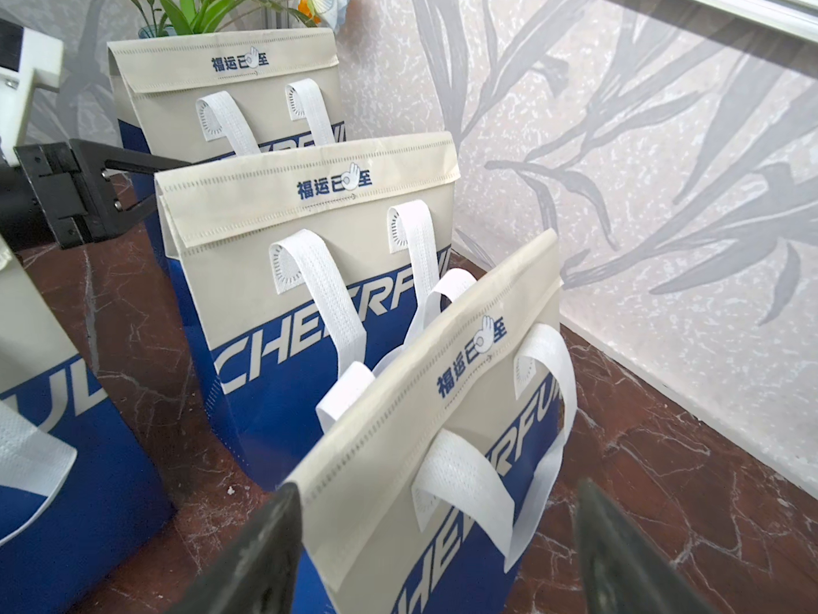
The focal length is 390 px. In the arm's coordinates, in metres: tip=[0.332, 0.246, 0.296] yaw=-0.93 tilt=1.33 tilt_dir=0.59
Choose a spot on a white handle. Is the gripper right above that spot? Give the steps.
White handle: at (457, 477)
Where the gripper would land: (392, 599)
Offset right in the image ≈ 0.022 m
Offset up in the image ≈ 0.035 m
Image right, in the arm's axes = (cos(yaw), sin(yaw)) = (cos(-0.93), sin(-0.93)) = (0.598, -0.802)
Image up, in the arm's axes = (-sin(yaw), cos(yaw)) = (0.802, 0.598)
Move = offset right × image right + offset up × image up = 0.022 × (0.598, -0.802) + 0.035 × (0.802, 0.598) = (0.041, 0.003) m
New position = tip + move = (0.332, 0.246) + (0.041, 0.003) = (0.373, 0.249) m
Distance to move = √(0.041² + 0.003²) = 0.041 m
Lined up (within 0.02 m)? 0.041 ≥ 0.02, so no
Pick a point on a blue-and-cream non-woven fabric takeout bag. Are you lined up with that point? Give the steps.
Blue-and-cream non-woven fabric takeout bag: at (215, 96)
Where the gripper would land: (392, 599)
Offset right in the image ≈ -0.185 m
Offset up in the image ≈ 0.307 m
Image right, in the arm's axes = (cos(yaw), sin(yaw)) = (cos(-0.93), sin(-0.93)) = (0.598, -0.802)
Image up, in the arm's axes = (-sin(yaw), cos(yaw)) = (0.802, 0.598)
Move = offset right × image right + offset up × image up = -0.185 × (0.598, -0.802) + 0.307 × (0.802, 0.598) = (0.136, 0.332) m
New position = tip + move = (0.332, 0.246) + (0.136, 0.332) = (0.468, 0.578) m
Distance to move = √(0.136² + 0.332²) = 0.359 m
Lined up (within 0.02 m)? 0.359 ≥ 0.02, so no
